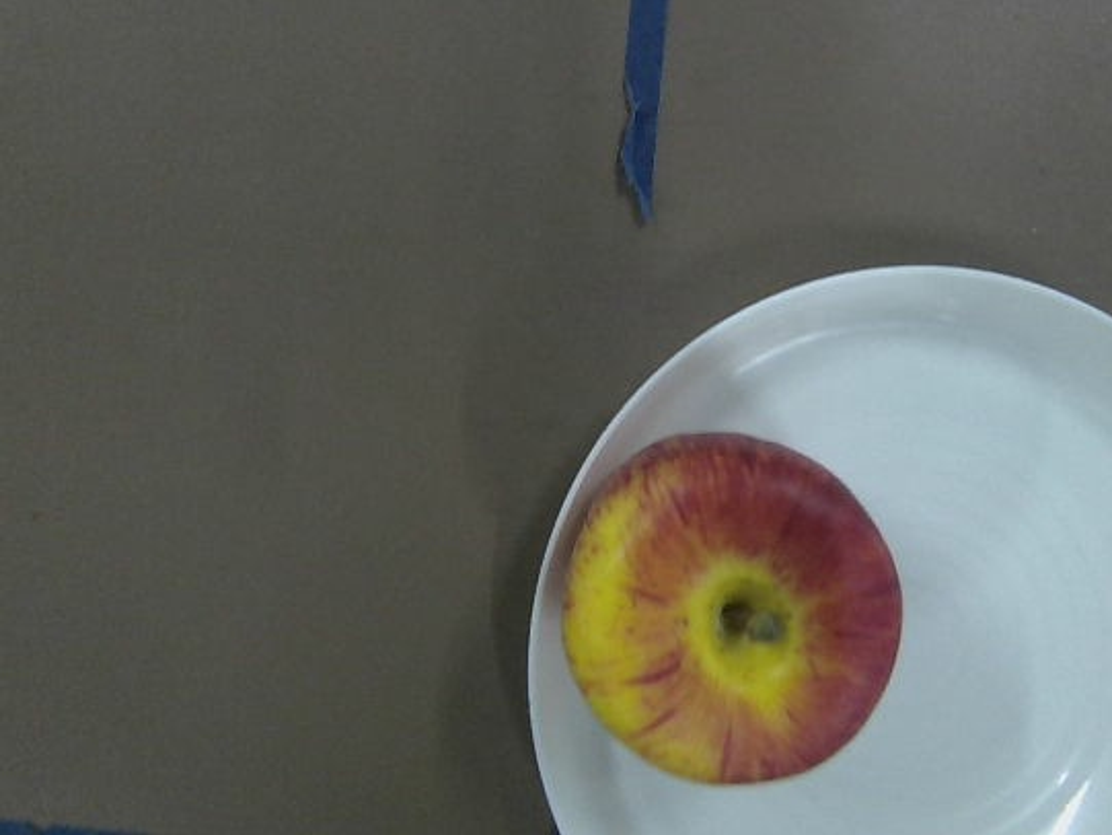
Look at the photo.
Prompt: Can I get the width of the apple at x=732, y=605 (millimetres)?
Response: 68 mm

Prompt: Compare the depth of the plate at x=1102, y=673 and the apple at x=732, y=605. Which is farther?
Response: the plate

